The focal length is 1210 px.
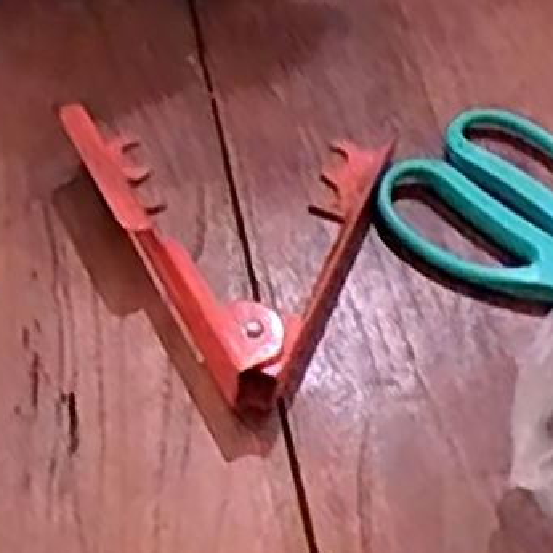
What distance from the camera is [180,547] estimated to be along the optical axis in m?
0.385

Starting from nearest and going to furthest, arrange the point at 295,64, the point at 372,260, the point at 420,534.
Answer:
the point at 420,534
the point at 372,260
the point at 295,64

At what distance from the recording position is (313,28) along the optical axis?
543 mm

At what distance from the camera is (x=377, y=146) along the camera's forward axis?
500mm

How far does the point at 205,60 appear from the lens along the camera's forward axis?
0.524 m

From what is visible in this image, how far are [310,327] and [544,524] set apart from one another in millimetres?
105

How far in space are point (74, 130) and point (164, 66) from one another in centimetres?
7.8

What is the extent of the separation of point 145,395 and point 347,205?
0.119 metres

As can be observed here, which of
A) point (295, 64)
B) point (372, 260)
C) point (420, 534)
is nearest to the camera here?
point (420, 534)

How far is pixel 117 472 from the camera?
398mm

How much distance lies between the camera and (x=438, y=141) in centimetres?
50.5

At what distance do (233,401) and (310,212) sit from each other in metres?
0.098

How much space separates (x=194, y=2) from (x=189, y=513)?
0.820 ft

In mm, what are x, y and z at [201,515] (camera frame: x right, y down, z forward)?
(-25, 78, 393)

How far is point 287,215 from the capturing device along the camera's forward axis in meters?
0.477

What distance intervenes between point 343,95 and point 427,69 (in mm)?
48

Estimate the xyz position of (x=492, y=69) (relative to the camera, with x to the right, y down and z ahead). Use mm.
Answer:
(99, -94, 553)

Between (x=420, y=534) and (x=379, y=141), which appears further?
(x=379, y=141)

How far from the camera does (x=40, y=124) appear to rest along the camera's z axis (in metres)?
0.485

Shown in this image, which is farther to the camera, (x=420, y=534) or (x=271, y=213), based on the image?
(x=271, y=213)

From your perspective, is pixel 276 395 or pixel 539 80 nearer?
pixel 276 395

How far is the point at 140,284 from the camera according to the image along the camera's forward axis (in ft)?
1.452

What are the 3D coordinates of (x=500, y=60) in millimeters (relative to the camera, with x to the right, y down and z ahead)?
(103, -100, 558)
